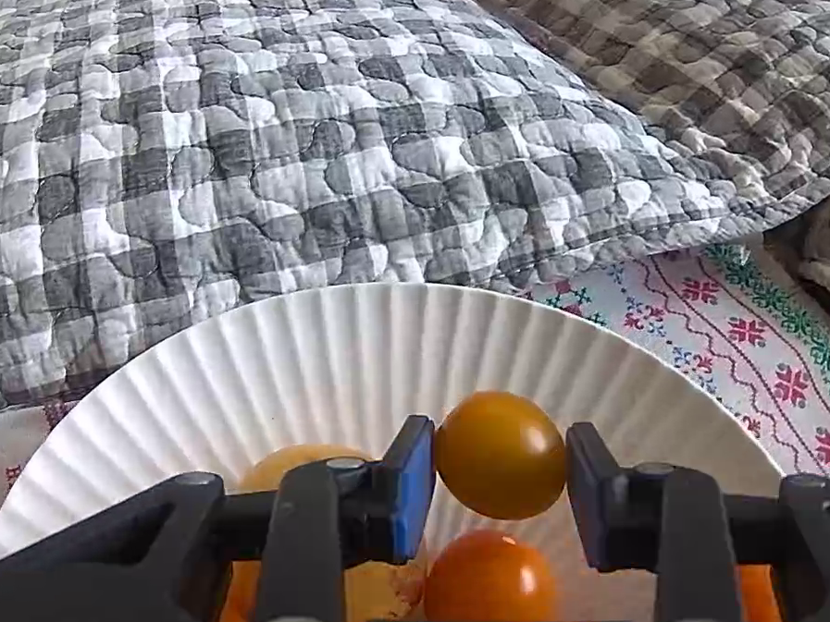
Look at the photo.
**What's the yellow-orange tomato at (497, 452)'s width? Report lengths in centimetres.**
Approximately 3.0 cm.

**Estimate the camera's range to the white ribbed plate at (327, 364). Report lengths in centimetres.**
Approximately 18.6 cm.

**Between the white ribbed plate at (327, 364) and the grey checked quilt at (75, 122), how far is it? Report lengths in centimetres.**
Approximately 13.0 cm.

